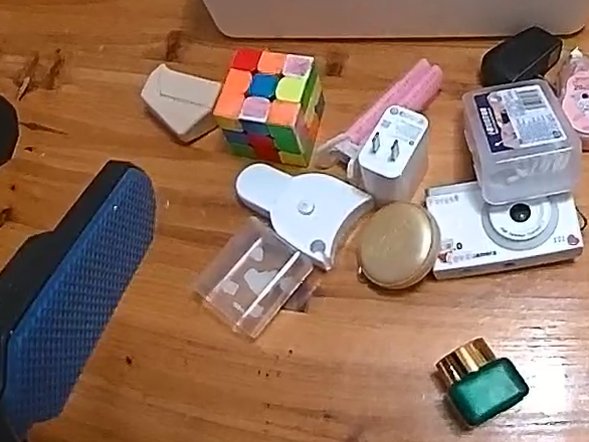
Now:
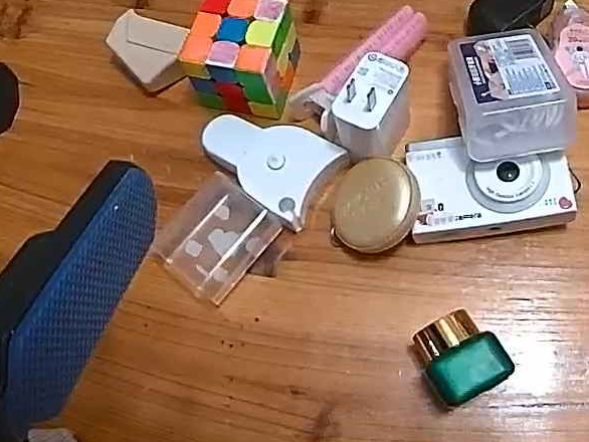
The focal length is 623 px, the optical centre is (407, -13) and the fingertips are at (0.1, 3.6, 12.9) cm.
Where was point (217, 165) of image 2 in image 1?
[251, 210]
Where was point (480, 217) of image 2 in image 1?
[495, 254]
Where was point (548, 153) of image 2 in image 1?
[556, 195]
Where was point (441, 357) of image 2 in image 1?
[462, 381]
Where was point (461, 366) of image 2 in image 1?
[480, 389]
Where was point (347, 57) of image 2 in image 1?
[369, 109]
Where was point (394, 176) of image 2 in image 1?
[416, 219]
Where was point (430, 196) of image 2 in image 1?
[449, 236]
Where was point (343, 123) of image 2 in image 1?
[368, 171]
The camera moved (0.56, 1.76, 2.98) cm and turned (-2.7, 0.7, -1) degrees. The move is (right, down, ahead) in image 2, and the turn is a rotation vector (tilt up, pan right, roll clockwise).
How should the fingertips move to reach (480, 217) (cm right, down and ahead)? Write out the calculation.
Same point in image 1: (495, 254)
Lens distortion: too large to triangulate
Estimated depth ≈ 30.5 cm
Right of the camera ≈ 3.8 cm
Down from the camera ≈ 11.9 cm
Offset = (right, down, depth) - fingertips = (3.8, 11.9, 30.5) - (0.1, 3.6, 12.9) = (3.7, 8.3, 17.6) cm
If I closed now, would that point be between the fingertips? no
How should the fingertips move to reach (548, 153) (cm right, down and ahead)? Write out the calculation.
Same point in image 1: (556, 195)
Lens distortion: too large to triangulate
Estimated depth ≈ 32.3 cm
Right of the camera ≈ 7.6 cm
Down from the camera ≈ 9.0 cm
Offset = (right, down, depth) - fingertips = (7.6, 9.0, 32.3) - (0.1, 3.6, 12.9) = (7.5, 5.4, 19.4) cm
If I closed now, would that point be between the fingertips? no
